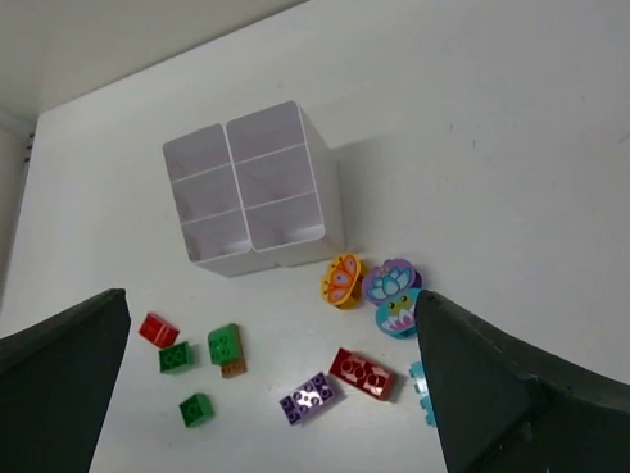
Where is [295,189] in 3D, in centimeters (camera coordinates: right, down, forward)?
(-2.6, -6.2, 65.6)

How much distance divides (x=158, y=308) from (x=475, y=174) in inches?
18.22

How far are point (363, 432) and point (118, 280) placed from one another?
0.444 m

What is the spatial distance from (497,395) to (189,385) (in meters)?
0.617

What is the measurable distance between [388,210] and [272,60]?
0.326m

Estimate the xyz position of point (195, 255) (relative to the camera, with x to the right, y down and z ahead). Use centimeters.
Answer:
(-15.4, 2.5, 64.3)

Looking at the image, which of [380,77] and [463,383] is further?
[380,77]

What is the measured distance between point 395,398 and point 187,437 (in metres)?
0.276

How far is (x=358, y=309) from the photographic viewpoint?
0.590 meters

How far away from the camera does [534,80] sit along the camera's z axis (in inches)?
23.26

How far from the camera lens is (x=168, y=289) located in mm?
718

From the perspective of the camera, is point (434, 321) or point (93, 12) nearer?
point (434, 321)

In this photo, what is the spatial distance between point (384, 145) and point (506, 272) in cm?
22.0

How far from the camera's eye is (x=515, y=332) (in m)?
0.515

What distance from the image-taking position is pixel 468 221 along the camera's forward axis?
1.872 feet

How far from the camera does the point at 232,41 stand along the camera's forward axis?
2.707ft

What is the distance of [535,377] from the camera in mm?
86

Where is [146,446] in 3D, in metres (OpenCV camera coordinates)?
(-0.222, 0.278, 0.650)

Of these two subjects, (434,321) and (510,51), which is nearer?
(434,321)

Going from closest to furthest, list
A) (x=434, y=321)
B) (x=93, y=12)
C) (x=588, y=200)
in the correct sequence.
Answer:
(x=434, y=321), (x=588, y=200), (x=93, y=12)

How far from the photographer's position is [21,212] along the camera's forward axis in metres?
0.930

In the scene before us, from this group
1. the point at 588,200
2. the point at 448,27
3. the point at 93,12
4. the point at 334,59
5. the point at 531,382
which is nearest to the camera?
the point at 531,382

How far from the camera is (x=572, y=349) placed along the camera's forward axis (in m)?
0.489
